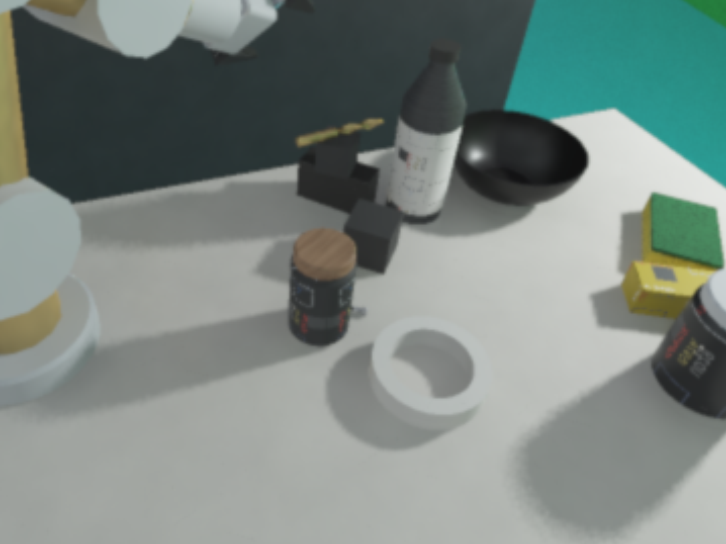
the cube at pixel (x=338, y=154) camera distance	0.687 meters
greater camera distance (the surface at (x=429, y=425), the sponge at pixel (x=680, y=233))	the sponge at pixel (x=680, y=233)
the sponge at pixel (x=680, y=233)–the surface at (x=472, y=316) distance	0.273 meters
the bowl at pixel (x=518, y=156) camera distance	0.849 meters
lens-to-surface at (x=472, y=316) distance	0.654 meters
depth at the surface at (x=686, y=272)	0.684 meters
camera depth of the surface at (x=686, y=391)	0.589 meters
